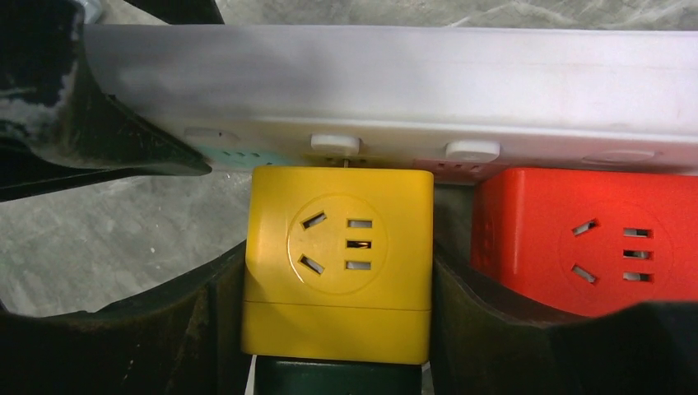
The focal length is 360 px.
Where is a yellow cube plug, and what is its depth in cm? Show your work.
Pixel: (337, 302)
Opposite edges: (334, 359), (345, 169)
Span in the image = √((345 − 334)² + (359 − 169)²) = 190 px
Physical span ≈ 5.7 cm
Distance from the camera = focal length × physical span / span in the image = 360 × 5.7 / 190 = 10.8 cm
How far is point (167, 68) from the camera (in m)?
0.10
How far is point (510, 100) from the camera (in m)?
0.09
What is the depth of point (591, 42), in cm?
9.0
